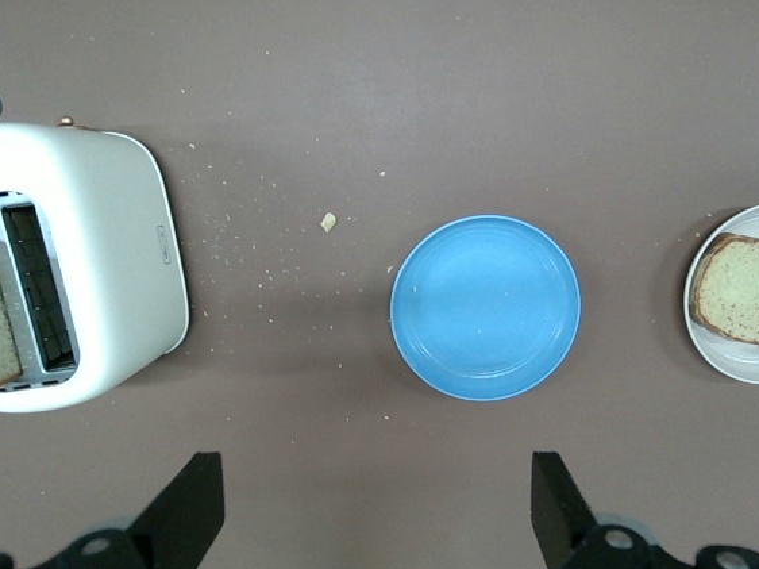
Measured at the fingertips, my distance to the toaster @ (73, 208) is 344 millimeters.
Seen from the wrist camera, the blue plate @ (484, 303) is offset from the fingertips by 87 millimeters right.
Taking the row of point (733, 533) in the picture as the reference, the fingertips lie above it.
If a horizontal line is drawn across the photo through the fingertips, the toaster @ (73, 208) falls above it.
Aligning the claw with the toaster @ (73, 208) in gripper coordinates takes 242 millimeters left and 84 millimeters up.
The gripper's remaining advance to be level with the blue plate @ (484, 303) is 399 millimeters.
